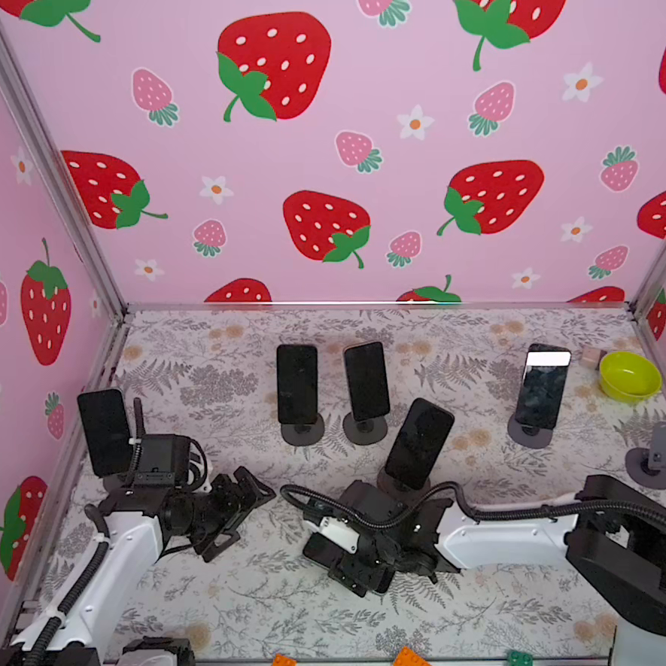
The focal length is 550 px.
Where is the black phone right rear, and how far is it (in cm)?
(545, 372), 95.9 cm
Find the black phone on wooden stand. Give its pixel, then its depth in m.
(414, 451), 1.016 m
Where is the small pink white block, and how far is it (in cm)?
(590, 355), 112.0 cm
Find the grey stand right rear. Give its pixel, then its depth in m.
(531, 437), 1.022 m
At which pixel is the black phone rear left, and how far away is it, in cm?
(298, 376), 95.2 cm
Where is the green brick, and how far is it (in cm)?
(520, 665), 76.8 cm
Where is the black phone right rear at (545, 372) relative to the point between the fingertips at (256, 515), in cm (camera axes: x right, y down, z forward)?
48.6, -22.0, 10.5
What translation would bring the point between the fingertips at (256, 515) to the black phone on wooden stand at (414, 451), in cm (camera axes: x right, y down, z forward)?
26.4, -7.1, 16.2
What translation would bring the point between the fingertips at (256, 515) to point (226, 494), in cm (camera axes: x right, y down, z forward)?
-2.5, -5.5, -8.9
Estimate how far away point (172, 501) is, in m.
0.634
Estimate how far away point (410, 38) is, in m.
0.849
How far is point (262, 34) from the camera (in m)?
0.845
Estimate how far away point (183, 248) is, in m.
1.151
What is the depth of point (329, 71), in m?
0.887
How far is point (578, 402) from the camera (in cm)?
107.8
